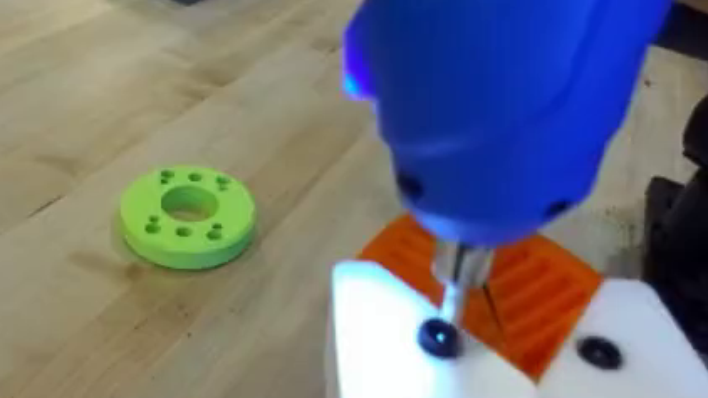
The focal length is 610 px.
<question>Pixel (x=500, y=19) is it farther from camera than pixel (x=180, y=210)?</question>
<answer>No.</answer>
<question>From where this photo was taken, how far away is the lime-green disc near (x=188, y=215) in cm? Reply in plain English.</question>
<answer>40.5 centimetres, roughly.</answer>
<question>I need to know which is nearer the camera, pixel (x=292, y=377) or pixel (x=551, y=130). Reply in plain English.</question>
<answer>Looks like pixel (x=551, y=130).</answer>
